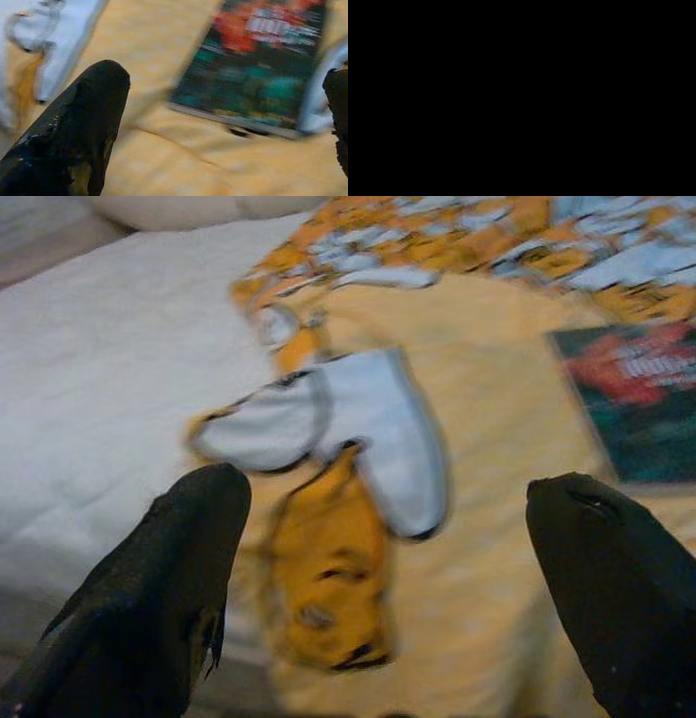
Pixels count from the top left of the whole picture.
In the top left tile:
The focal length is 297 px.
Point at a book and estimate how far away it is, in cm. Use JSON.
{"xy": [257, 61], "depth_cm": 32.5}
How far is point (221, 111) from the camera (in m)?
0.295
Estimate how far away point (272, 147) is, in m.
0.257
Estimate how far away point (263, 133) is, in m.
0.268
